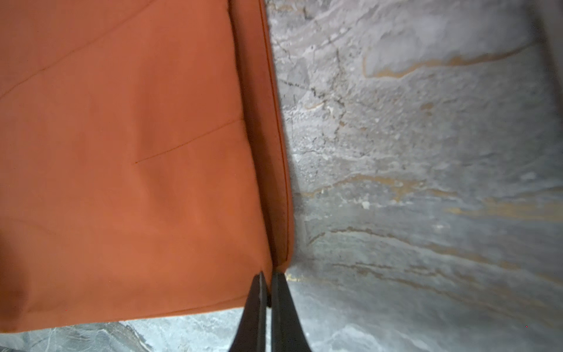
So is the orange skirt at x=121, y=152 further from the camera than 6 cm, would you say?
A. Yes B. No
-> A.
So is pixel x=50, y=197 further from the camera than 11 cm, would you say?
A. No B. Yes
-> B.
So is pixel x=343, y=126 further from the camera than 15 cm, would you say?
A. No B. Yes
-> A.
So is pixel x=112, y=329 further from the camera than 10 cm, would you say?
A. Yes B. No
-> A.
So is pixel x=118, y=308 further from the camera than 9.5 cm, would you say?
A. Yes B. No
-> A.
